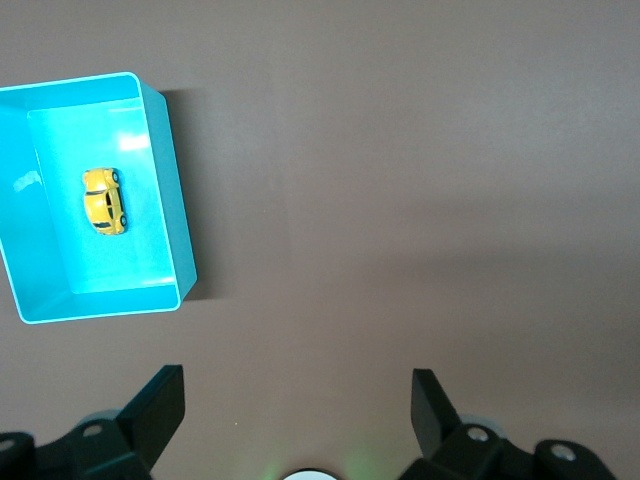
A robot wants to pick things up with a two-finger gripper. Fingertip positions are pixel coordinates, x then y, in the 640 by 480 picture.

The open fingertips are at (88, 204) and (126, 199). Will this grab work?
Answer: Yes

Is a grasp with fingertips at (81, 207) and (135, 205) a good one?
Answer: Yes

